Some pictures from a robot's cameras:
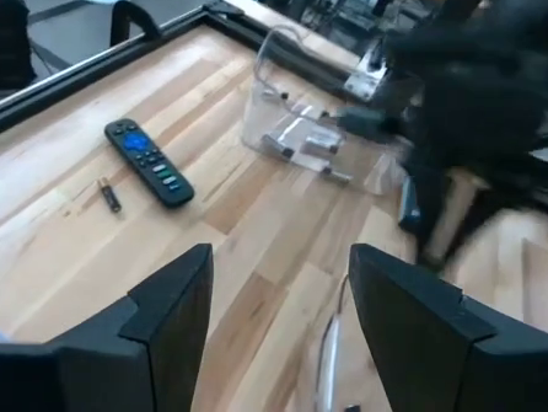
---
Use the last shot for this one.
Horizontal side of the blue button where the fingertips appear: right
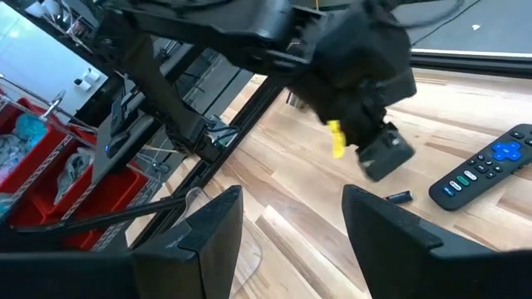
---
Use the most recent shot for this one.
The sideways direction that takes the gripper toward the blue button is right.
